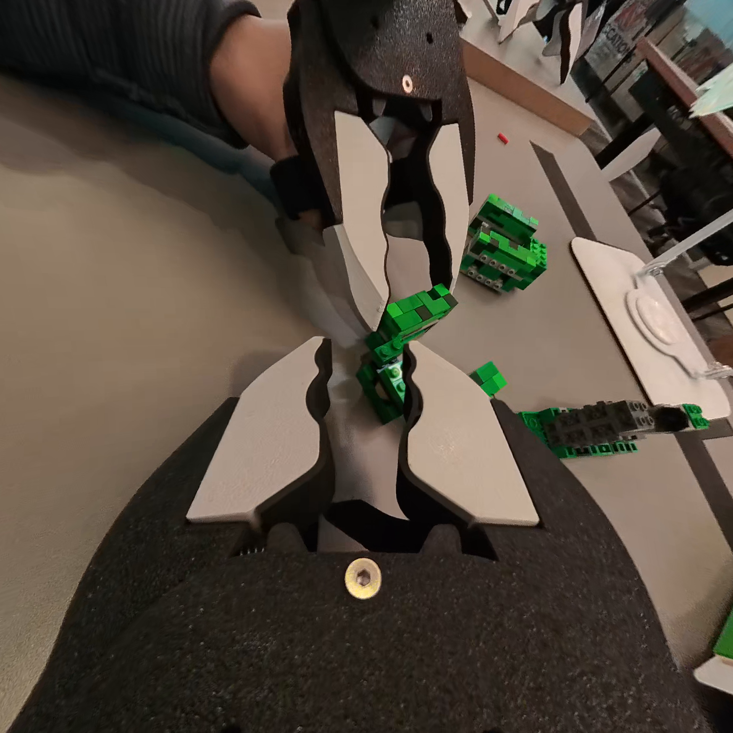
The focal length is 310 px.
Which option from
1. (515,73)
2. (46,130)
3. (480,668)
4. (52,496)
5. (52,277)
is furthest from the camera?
(515,73)

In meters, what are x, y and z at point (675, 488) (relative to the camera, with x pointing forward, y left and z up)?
(0.252, -0.253, -0.100)

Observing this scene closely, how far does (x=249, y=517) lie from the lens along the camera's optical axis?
6.2cm

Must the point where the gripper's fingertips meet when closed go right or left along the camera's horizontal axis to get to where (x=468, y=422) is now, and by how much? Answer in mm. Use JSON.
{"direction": "right", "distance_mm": 28}

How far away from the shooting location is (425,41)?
0.430ft

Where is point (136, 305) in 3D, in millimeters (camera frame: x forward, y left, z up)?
(141, 106, 28)

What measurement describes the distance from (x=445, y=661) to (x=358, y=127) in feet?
0.53

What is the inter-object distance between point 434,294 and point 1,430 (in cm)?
19.1

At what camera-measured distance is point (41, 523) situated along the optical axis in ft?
0.34

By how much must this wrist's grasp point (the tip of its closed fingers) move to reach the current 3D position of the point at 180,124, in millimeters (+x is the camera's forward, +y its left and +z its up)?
(51, 118, 143)

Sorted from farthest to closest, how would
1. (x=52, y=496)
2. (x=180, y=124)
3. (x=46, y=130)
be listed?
(x=180, y=124)
(x=46, y=130)
(x=52, y=496)

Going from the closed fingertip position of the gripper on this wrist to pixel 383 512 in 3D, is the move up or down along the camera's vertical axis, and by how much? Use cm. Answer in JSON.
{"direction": "down", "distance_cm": 8.1}

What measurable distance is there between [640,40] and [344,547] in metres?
2.37

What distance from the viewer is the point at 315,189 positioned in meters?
0.13

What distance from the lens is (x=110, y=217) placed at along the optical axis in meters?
0.15

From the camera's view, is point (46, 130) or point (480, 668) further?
point (46, 130)

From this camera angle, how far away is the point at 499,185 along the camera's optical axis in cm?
34.6

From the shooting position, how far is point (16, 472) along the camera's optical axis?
0.343 feet

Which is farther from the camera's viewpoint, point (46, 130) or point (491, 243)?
point (491, 243)

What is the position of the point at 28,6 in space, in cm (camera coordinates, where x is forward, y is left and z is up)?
(13.2, 14.5, 15.5)

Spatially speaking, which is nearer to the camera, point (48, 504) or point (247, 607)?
point (247, 607)

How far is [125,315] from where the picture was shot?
0.451 feet

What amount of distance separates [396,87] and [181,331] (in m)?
0.14

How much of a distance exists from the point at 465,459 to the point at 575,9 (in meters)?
0.77

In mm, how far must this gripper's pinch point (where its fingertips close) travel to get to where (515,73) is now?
560

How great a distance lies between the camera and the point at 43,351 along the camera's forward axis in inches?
4.75
